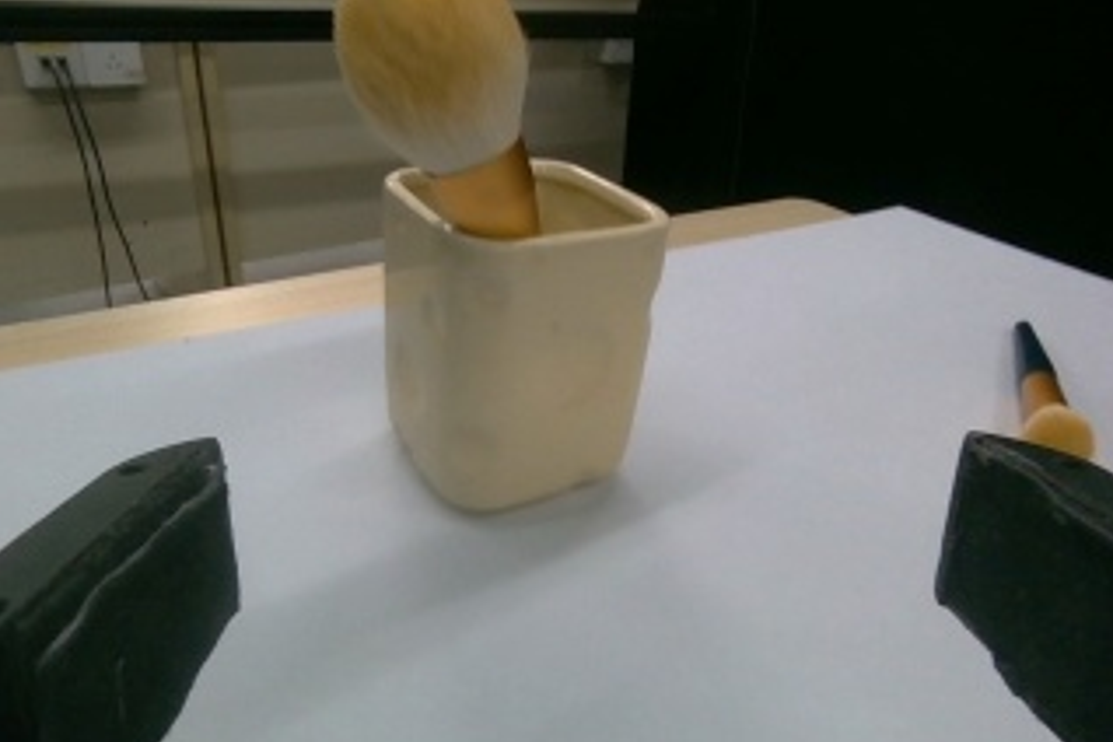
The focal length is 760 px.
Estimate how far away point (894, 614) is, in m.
0.26
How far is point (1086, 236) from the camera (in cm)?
100.9
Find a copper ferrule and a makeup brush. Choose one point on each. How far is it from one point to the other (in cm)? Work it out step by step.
Copper ferrule: at (488, 194), depth ≈ 21.7 cm
Makeup brush: at (432, 50), depth ≈ 17.6 cm
Offset across the image ≈ 2.5 cm
Depth offset = 21.7 − 17.6 = 4.1 cm
Straight-line distance = √(offset across the image² + depth offset²) = √(2.5² + 4.1²) = 4.8 cm
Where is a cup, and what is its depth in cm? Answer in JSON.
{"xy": [519, 316], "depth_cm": 23.7}
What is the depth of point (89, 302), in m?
1.34
